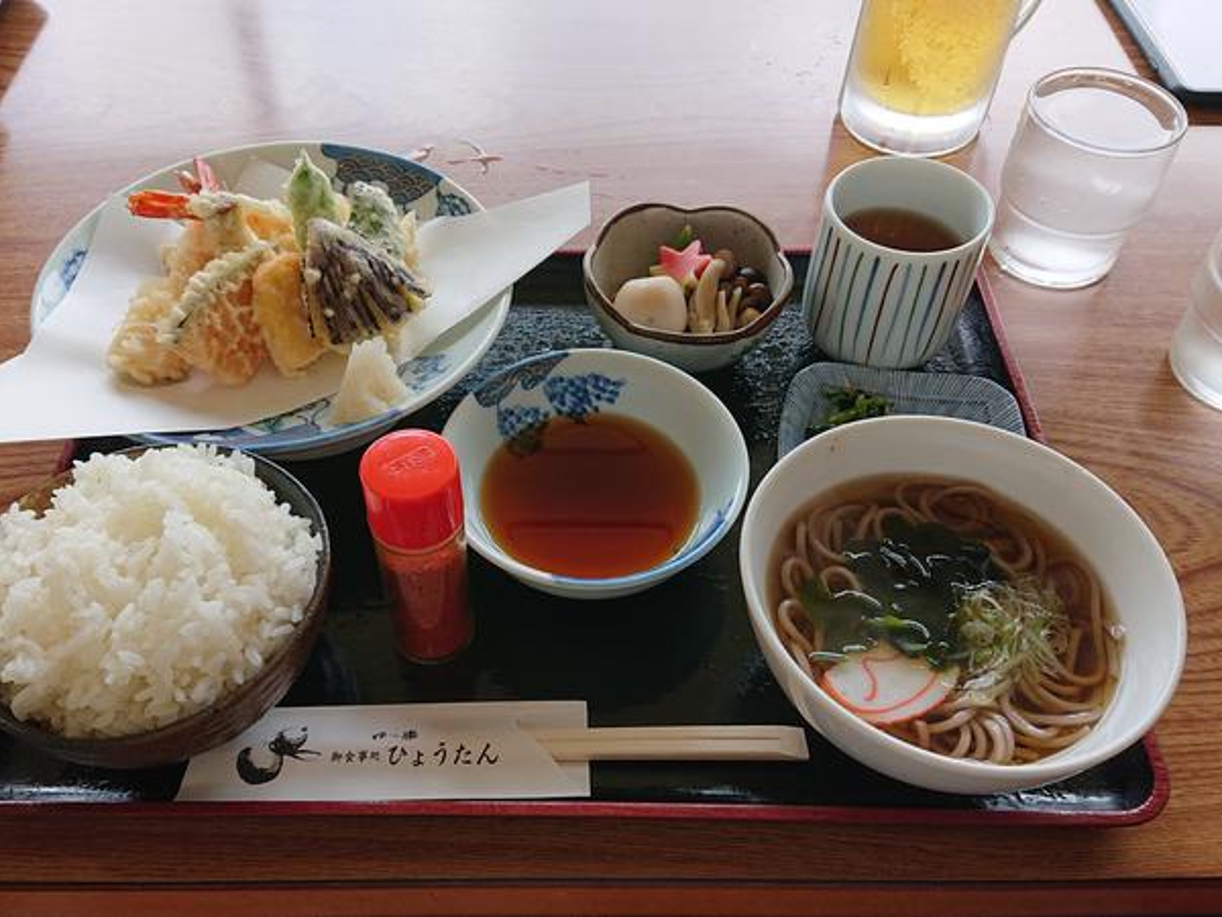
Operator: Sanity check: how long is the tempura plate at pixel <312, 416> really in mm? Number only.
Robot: 195
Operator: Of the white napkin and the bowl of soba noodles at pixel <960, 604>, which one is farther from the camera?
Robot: white napkin
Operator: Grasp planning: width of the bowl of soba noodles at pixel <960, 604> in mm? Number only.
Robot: 162
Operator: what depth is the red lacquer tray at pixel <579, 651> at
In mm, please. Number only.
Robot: 464
